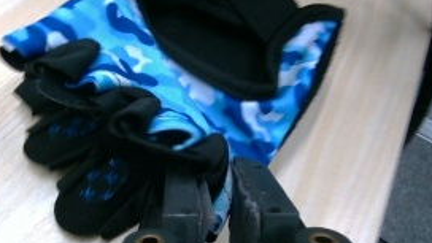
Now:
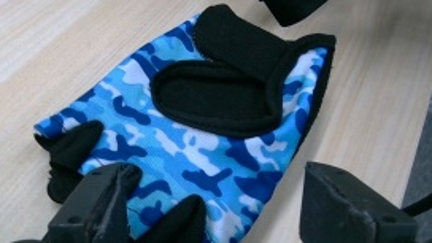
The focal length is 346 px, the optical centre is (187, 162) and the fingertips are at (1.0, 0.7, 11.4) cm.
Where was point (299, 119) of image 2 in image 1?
[298, 93]
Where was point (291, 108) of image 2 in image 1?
[288, 80]
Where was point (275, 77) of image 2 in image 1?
[278, 40]
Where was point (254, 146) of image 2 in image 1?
[250, 112]
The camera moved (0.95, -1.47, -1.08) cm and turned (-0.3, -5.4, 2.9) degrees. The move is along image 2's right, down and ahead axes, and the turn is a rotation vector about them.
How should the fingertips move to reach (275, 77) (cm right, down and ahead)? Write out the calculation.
Same point in image 1: (278, 40)
Lens distortion: small
Corrected for the turn = (278, 40) rotated by (0.3, 5.4, -2.9) degrees = (307, 29)
Disparity in y = 29 - 77 = -48 px
Pixels from centre = 29 - 162 = -133 px
Depth = (focal length · move down - pixels from centre · move ahead) / disparity = (346 · (-1.47) - (-133) · (-1.08)) / (-48) = (-508.62 - 143.64) / (-48) = -652.26 / (-48) = 13.6 cm
Right of the camera = (x - centre x) · depth / focal length = (275 - 187) · 13.6 / 346 = 3.5 cm
Down from the camera = (y - centre y) · depth / focal length = (77 - 162) · 13.6 / 346 = -3.3 cm
Offset = (right, down, depth) - fingertips = (3.5, -3.3, 13.6) - (1.0, 0.7, 11.4) = (2.5, -4.0, 2.2) cm
Would closing now pinch that exact spot? no
